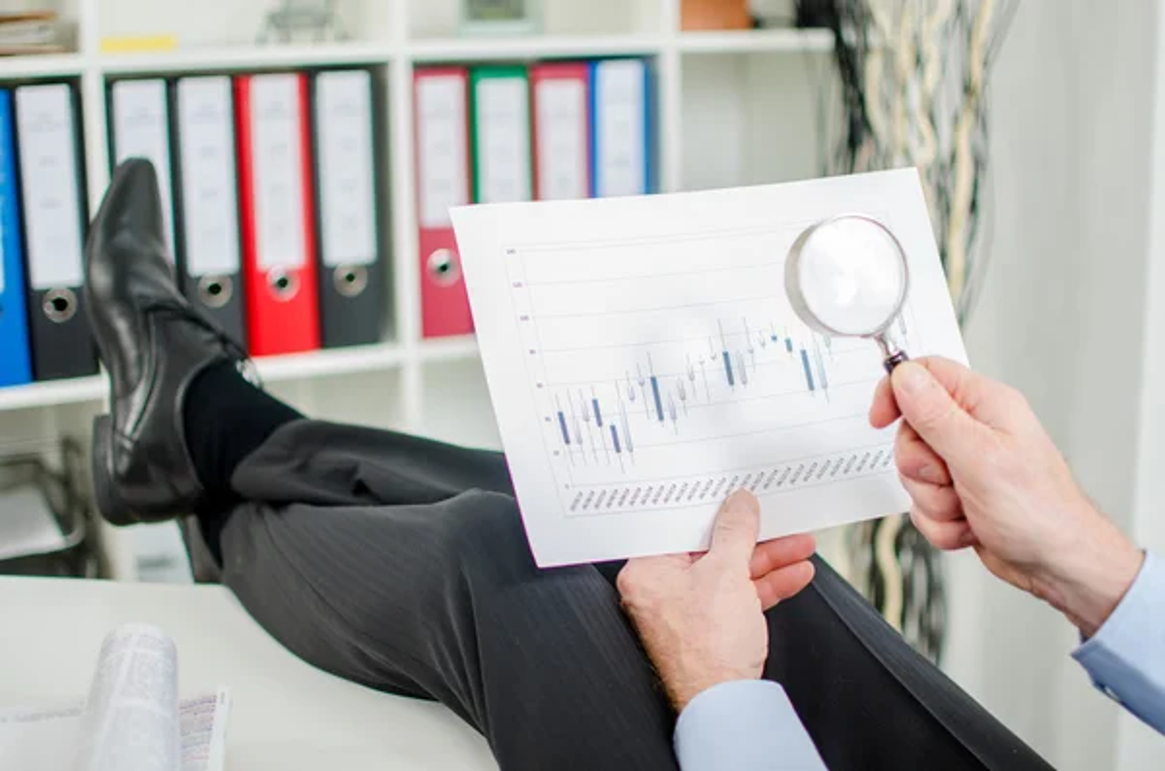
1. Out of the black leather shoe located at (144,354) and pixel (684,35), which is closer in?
The black leather shoe located at (144,354).
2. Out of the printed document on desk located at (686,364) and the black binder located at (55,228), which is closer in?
The printed document on desk.
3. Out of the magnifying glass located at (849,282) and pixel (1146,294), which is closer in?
The magnifying glass located at (849,282).
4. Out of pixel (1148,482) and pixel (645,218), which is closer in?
Pixel (645,218).
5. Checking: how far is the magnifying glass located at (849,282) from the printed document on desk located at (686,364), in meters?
0.13 m.
